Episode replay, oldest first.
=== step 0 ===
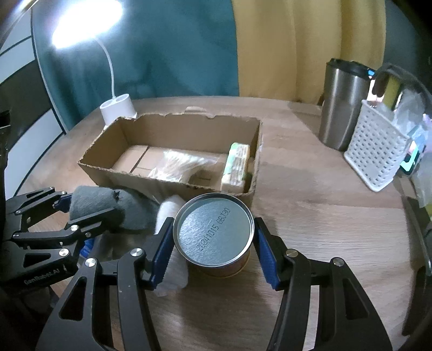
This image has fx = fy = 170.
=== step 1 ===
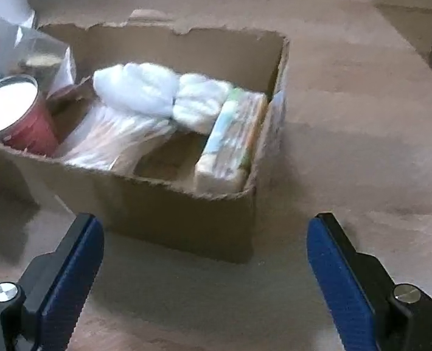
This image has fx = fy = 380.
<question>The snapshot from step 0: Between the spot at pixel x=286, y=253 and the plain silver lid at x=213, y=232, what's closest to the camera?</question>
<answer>the spot at pixel x=286, y=253</answer>
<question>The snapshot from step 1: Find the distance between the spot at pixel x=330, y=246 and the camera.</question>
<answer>10.0 centimeters</answer>
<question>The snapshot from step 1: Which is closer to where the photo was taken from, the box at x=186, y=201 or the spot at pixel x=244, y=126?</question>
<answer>the box at x=186, y=201</answer>
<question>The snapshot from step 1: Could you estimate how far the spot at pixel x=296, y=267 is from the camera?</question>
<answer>19.6 centimeters</answer>
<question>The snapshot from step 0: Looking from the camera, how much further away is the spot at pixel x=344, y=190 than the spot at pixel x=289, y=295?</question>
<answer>14.7 centimeters</answer>
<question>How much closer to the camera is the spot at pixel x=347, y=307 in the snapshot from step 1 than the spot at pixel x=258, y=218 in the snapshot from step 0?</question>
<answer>2.8 centimeters</answer>
